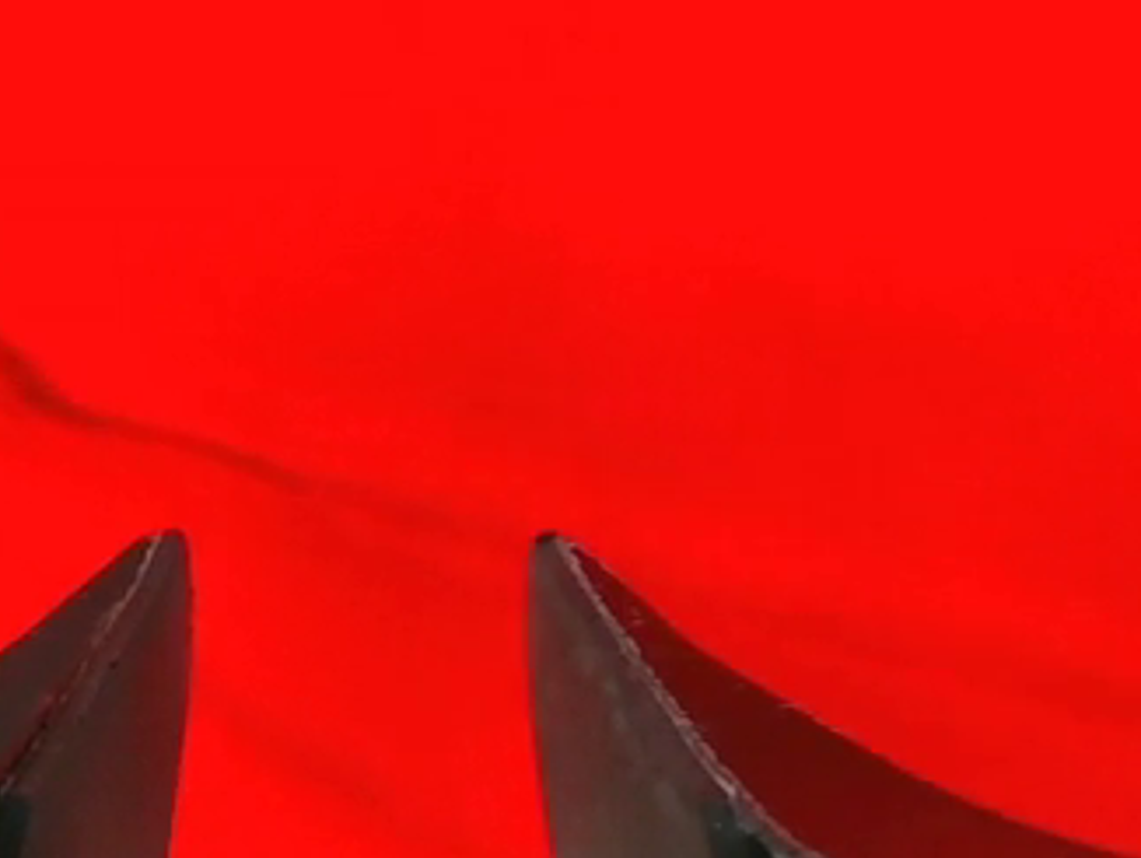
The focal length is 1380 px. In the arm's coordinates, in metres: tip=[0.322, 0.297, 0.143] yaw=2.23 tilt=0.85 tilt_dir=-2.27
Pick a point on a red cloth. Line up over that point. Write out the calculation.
Red cloth: at (764, 75)
Where the gripper would land: (510, 469)
Offset right in the picture: about 0.047 m
Offset up in the picture: about 0.074 m
Picture right, in the arm's axes = (cos(yaw), sin(yaw)) = (cos(2.23), sin(2.23)) = (-0.612, 0.790)
Picture up, in the arm's axes = (-sin(yaw), cos(yaw)) = (-0.790, -0.612)
Move = offset right * picture right + offset up * picture up = 0.047 * (-0.612, 0.790) + 0.074 * (-0.790, -0.612) = (-0.087, -0.008) m
New position = tip + move = (0.322, 0.297) + (-0.087, -0.008) = (0.235, 0.289) m
Length of the move = sqrt((-0.087)^2 + (-0.008)^2) = 0.087 m
Lined up before moving (within 0.02 m)? 0.087 >= 0.02, so no
